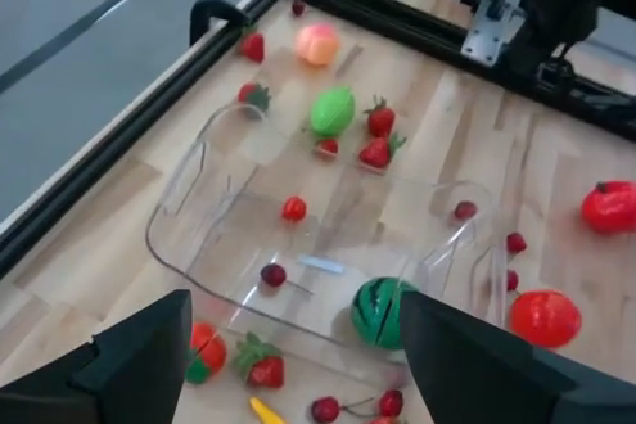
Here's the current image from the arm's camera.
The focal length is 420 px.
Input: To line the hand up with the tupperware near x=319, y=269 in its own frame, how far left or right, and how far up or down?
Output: Right 47 millimetres, down 114 millimetres
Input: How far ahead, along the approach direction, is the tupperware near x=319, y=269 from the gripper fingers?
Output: 275 millimetres
